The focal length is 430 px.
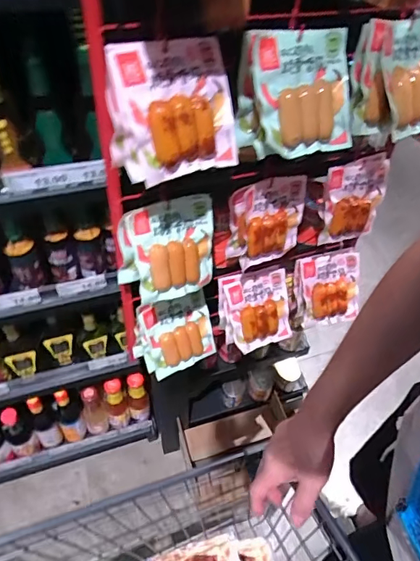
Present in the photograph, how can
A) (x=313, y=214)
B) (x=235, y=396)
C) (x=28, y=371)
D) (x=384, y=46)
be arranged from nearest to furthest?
1. (x=384, y=46)
2. (x=313, y=214)
3. (x=28, y=371)
4. (x=235, y=396)

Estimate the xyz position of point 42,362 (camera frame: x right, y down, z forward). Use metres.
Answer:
(-0.387, 0.188, 1.005)

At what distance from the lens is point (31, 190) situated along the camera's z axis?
0.661 m

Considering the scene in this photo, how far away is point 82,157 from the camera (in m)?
0.689

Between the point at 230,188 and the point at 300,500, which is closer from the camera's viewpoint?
the point at 300,500

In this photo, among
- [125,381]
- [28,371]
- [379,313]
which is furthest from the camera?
[125,381]

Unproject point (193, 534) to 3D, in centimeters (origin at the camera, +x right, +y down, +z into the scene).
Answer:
(-4.6, 71.4, 122.2)

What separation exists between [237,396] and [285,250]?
63.6 cm

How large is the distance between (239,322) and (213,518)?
730 millimetres

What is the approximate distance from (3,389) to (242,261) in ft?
2.190

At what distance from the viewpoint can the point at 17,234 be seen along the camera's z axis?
741 millimetres

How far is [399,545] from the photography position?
1.489 ft

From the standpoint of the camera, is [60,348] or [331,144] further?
[60,348]

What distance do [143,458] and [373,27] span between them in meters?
1.257

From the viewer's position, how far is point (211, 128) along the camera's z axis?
0.505 metres

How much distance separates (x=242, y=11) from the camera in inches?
19.21

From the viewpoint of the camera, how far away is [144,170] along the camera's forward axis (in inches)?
19.89

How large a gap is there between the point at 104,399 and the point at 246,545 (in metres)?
0.539

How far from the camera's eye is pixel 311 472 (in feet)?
1.570

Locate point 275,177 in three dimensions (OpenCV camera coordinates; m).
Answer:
(0.102, -0.160, 0.673)

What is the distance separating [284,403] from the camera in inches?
55.12

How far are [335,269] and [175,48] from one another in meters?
0.566

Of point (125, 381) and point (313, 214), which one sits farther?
point (125, 381)
